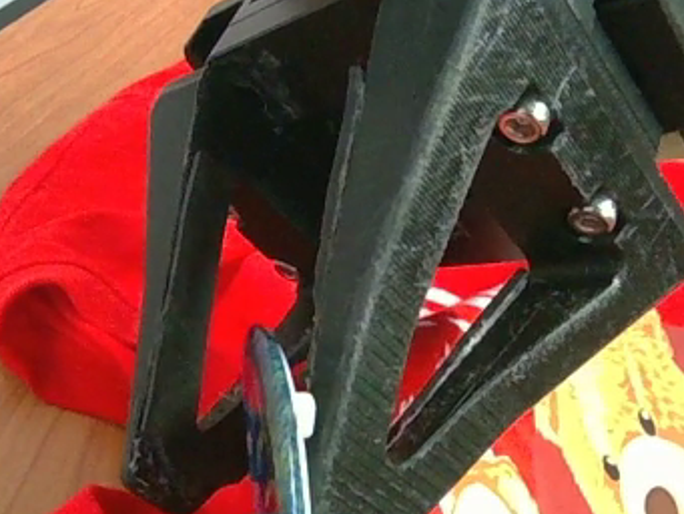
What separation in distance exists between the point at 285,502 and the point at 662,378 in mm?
242

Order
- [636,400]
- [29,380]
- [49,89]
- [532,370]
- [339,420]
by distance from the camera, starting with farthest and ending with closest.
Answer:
[49,89], [636,400], [29,380], [532,370], [339,420]

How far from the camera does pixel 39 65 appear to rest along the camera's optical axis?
1.233ft

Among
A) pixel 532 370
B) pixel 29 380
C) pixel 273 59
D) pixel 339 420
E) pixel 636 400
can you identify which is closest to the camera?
pixel 339 420

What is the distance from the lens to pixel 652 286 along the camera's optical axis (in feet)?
0.404

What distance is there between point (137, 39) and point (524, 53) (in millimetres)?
348

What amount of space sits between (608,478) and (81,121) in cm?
24.5

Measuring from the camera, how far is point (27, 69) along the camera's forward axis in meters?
0.371

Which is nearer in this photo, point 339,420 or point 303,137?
point 339,420

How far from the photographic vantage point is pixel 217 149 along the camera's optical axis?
0.139 meters

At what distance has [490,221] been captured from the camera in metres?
0.130

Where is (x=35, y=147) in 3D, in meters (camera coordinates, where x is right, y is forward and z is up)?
(-0.133, 0.332, 0.047)

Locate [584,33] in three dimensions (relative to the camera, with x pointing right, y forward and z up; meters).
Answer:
(0.031, 0.105, 0.029)

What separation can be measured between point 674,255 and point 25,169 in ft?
0.838

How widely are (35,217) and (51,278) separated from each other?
0.137 ft

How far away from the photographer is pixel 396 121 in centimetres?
9.8

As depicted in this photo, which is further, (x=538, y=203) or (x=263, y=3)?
(x=263, y=3)

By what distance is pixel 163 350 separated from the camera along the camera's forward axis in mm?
123

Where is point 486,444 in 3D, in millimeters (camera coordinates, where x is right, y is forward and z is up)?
(20, 110, -26)

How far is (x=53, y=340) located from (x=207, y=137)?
14.1 centimetres

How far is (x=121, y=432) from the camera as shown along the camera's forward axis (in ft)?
0.792

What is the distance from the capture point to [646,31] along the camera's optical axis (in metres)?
0.108

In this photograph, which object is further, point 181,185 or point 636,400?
point 636,400
